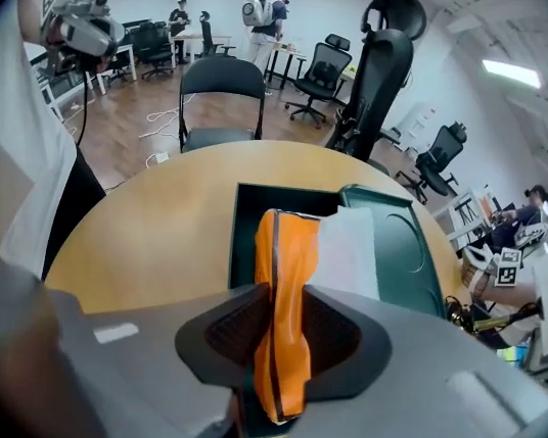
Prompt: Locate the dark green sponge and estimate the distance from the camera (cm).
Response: not in frame

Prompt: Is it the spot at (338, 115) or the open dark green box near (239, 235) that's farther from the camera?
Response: the spot at (338, 115)

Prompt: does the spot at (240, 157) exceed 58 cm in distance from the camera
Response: no

